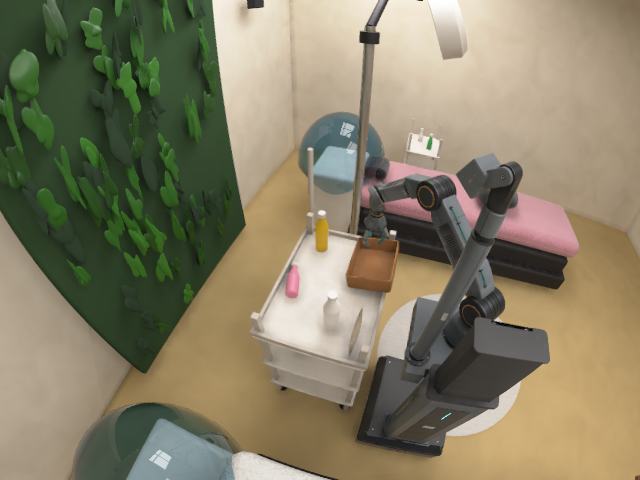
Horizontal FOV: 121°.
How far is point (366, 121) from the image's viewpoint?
1.523m

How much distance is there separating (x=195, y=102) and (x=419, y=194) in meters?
1.458

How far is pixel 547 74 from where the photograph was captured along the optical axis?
216.0cm

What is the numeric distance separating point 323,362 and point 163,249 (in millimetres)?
1143

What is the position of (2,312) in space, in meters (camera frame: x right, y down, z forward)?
(-1.419, 0.324, 0.782)

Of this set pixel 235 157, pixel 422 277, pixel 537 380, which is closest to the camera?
pixel 537 380

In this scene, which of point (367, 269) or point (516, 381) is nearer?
point (516, 381)

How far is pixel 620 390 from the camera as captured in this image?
1371 mm

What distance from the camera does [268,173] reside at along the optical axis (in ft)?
10.860

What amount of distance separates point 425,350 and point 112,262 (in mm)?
1461

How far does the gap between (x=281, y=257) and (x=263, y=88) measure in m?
1.661

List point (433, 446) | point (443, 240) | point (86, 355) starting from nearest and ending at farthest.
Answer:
point (443, 240), point (433, 446), point (86, 355)

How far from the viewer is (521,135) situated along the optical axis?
2724 mm

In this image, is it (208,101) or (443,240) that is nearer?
(443,240)

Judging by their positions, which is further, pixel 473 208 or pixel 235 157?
pixel 235 157

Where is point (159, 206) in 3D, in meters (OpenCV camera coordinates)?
(-0.918, -0.192, 1.555)

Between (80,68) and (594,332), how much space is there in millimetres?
3863

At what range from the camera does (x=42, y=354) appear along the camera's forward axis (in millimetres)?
1006

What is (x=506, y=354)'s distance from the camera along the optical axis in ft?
1.792

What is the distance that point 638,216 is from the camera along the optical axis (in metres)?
2.507

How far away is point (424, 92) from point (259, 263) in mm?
2436

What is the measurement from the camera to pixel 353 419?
5.101 feet

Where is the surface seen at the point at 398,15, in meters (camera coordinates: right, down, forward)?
(0.783, -2.239, 2.363)
